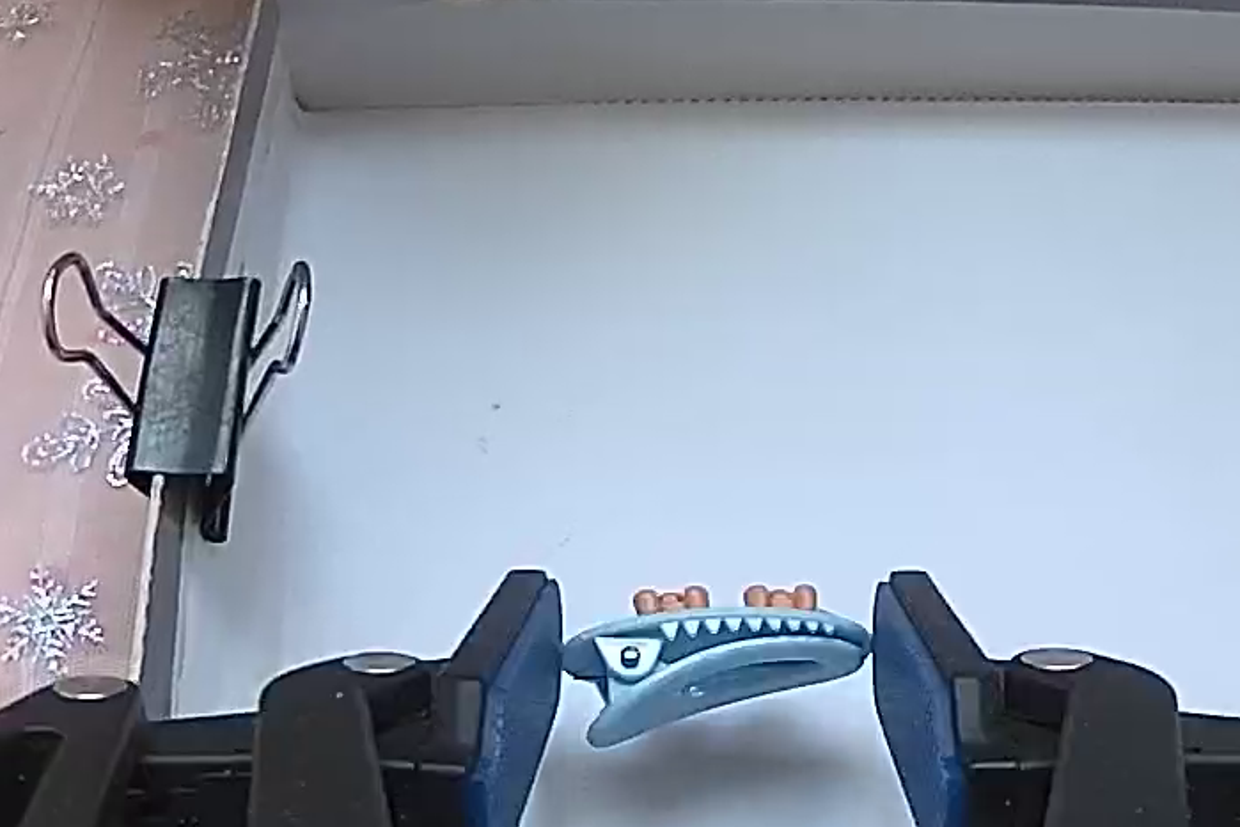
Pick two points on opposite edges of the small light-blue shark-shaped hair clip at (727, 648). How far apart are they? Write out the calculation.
True span ≈ 3.0 cm
Endpoints: (596, 689), (840, 614)
Span in the image = √((840 - 596)² + (689 - 614)²) = 255 px
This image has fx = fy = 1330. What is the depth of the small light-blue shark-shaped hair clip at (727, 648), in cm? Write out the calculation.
Distance from the camera = focal length × true span / span in the image = 1330 × 3.0 / 255 = 15.6 cm
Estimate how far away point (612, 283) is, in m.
0.229
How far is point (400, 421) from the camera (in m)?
0.207
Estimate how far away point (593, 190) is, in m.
0.241
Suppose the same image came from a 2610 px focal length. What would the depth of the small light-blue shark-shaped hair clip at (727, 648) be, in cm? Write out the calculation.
Distance from the camera = focal length × true span / span in the image = 2610 × 3.0 / 255 = 30.7 cm
